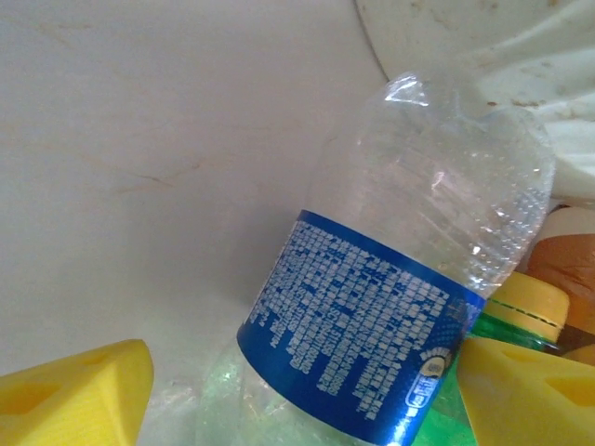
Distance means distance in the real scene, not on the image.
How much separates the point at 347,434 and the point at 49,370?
6.5cm

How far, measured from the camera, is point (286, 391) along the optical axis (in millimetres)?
84

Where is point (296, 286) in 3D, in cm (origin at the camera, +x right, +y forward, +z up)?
(0.0, 9.2, -1.6)

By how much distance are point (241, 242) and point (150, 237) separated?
29 millimetres

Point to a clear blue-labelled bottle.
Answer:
(372, 343)

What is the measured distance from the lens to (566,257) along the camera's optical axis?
0.417 feet

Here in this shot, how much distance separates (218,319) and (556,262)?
0.121 metres

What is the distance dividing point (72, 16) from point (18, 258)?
2.82 inches

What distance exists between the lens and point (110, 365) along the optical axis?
76 millimetres

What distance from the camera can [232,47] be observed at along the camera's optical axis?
0.119 meters

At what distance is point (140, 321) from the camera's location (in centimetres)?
11.7

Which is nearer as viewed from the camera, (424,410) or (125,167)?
(424,410)

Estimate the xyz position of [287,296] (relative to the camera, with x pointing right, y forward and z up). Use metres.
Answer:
(-0.003, 0.092, -0.019)

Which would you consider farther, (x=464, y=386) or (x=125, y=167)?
(x=125, y=167)

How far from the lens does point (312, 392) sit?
0.082 metres

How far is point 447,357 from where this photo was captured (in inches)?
3.42

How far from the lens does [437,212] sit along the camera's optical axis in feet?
0.280
